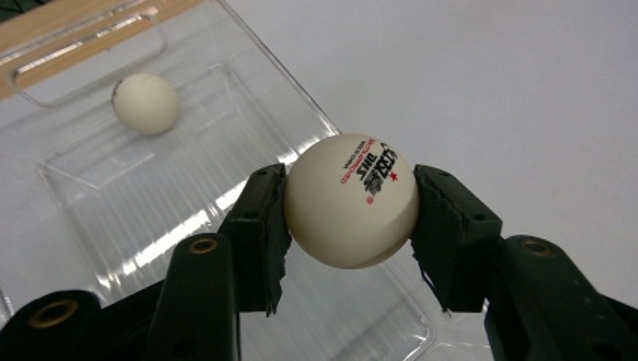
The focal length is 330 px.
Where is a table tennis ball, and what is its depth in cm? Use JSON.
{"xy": [351, 199], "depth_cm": 8.7}
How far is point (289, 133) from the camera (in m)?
0.240
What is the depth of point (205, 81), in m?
0.251
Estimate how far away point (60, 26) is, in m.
0.265
